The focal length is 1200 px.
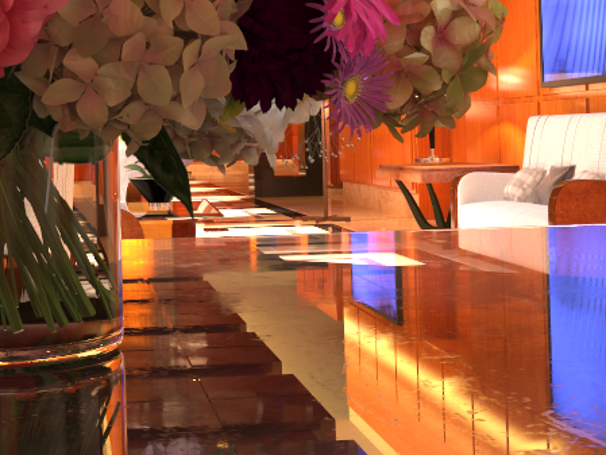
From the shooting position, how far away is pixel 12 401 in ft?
1.94

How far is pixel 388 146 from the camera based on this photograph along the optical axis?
12583mm

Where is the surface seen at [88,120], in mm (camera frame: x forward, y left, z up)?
(548, 99, 49)

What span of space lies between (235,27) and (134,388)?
196 millimetres

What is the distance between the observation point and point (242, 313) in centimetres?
87

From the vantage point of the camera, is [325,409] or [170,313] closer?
[325,409]

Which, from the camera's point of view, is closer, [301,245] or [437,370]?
[437,370]

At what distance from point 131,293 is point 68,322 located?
31 centimetres

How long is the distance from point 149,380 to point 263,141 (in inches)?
6.4

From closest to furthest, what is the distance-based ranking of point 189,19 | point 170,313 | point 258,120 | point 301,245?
point 189,19
point 258,120
point 170,313
point 301,245

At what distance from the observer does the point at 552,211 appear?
648cm

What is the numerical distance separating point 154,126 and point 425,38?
0.17m

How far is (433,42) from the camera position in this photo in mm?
655

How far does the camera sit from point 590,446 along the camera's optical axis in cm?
51

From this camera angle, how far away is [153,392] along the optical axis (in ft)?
2.01

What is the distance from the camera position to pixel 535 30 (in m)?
8.56

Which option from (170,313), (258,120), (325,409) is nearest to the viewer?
(325,409)

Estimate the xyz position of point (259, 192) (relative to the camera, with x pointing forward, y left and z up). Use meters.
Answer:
(16.34, 0.59, 0.48)

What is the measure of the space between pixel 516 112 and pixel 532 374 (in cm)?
852

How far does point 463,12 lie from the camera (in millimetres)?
707

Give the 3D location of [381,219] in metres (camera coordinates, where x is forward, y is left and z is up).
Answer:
(11.93, -0.75, 0.09)

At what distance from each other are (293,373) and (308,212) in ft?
40.9

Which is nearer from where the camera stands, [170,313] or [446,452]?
[446,452]
